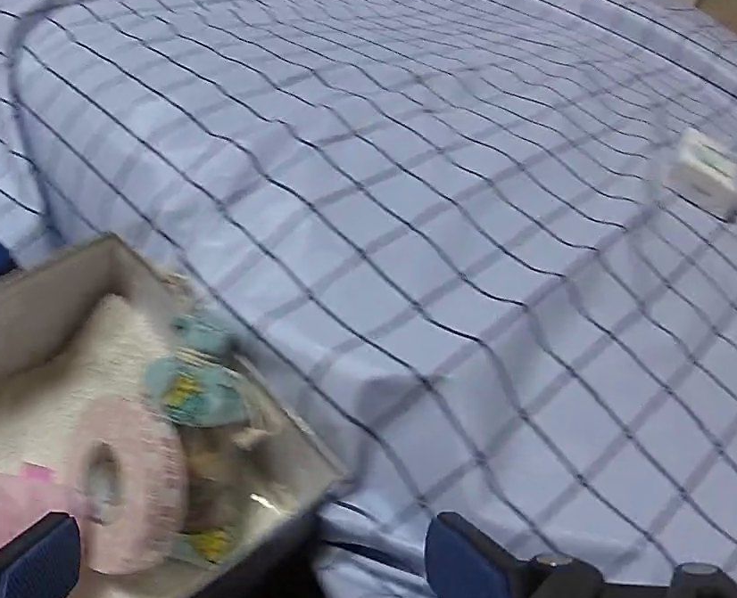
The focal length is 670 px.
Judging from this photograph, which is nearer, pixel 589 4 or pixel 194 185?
pixel 194 185

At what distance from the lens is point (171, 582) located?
11.54 inches

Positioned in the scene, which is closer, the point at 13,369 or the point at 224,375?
the point at 224,375

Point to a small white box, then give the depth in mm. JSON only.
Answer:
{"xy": [699, 176], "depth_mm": 420}

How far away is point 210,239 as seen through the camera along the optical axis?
13.89 inches

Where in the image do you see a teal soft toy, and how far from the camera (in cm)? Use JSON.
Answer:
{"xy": [194, 381], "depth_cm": 30.4}

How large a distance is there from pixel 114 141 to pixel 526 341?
279 mm

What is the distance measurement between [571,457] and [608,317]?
0.084m

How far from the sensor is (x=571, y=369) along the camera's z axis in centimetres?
31.0

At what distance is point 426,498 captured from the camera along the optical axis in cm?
28.4

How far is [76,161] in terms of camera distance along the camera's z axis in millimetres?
413

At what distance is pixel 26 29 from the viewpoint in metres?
0.478

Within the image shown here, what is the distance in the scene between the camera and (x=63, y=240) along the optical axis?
1.417 feet

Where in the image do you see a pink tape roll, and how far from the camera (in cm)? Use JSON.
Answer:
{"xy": [123, 491], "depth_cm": 28.6}

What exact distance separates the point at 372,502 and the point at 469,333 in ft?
0.292

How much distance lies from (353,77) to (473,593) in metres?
0.416

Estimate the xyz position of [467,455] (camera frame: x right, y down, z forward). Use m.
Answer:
(0.044, 0.066, 0.280)

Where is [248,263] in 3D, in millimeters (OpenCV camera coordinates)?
(-61, -19, 340)

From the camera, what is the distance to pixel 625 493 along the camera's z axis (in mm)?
276

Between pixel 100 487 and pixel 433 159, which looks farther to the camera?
pixel 433 159
